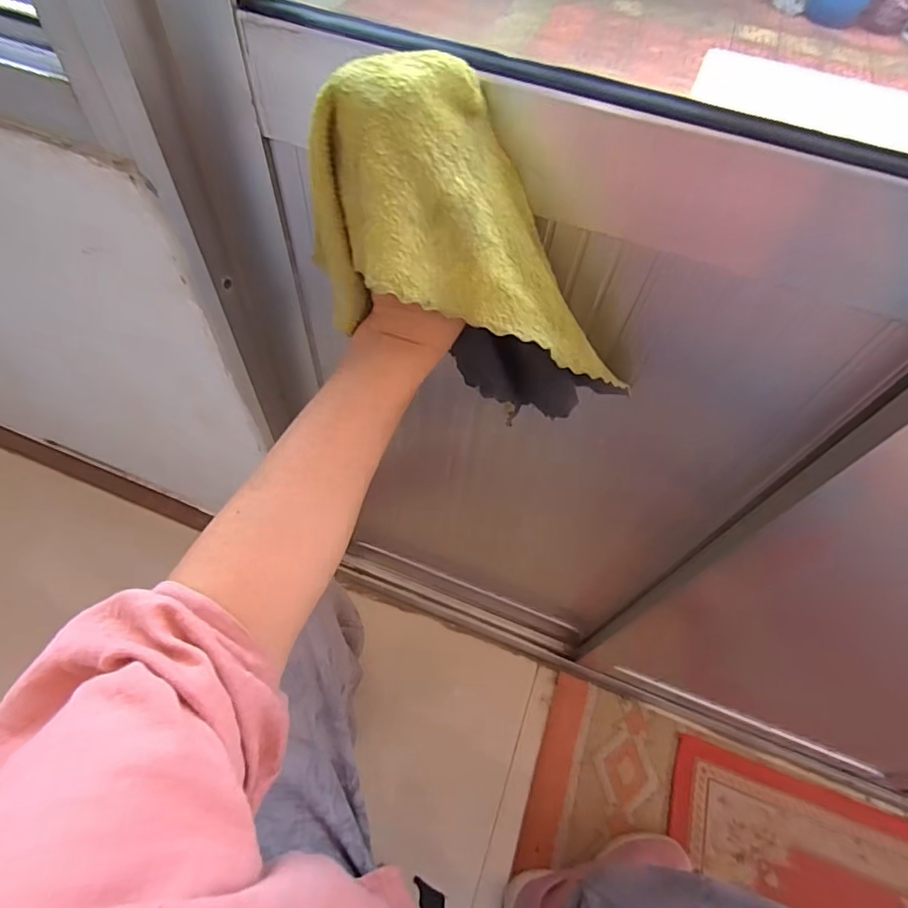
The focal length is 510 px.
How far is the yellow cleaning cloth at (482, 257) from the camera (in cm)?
30.0
